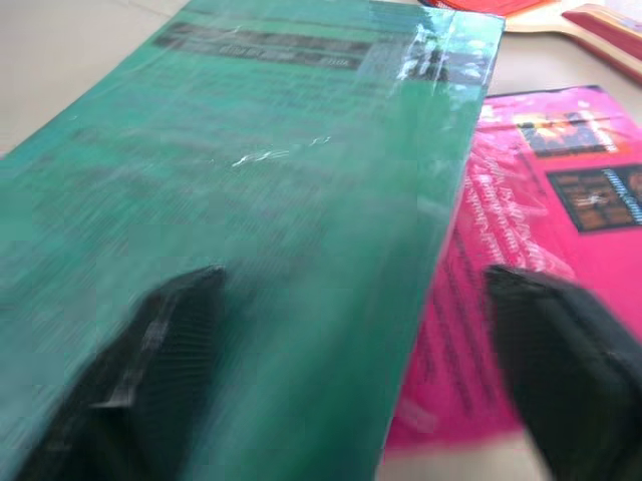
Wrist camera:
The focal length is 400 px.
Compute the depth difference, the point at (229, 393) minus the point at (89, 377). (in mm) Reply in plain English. Compared with the point at (89, 377), the point at (229, 393) is farther from the lens by 26mm.
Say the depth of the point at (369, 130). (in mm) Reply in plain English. The point at (369, 130) sits 139mm from the camera.
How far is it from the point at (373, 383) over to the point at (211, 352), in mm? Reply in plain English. From the point at (373, 383) to the point at (211, 352) it is 38mm.
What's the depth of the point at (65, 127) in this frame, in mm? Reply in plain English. The point at (65, 127) sits 146mm from the camera.
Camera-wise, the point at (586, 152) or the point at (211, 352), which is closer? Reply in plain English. From the camera's viewpoint, the closer of the point at (586, 152) and the point at (211, 352) is the point at (211, 352).
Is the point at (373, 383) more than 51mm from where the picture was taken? yes
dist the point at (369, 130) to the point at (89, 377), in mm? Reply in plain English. Measured in 3D, the distance from the point at (369, 130) to the point at (89, 377) is 112mm.
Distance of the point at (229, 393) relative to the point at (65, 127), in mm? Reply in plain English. Straight-line distance, the point at (65, 127) to the point at (229, 393): 121mm.
